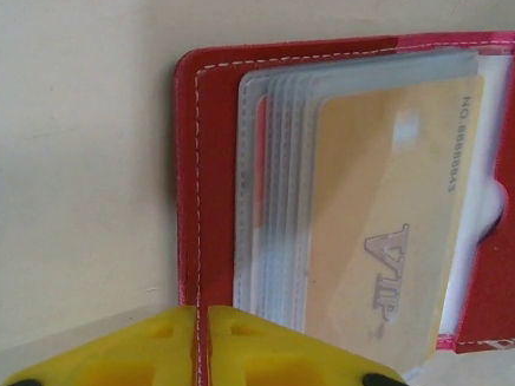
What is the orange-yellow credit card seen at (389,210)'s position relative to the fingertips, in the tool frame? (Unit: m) 0.043 m right, 0.015 m up and 0.021 m forward.
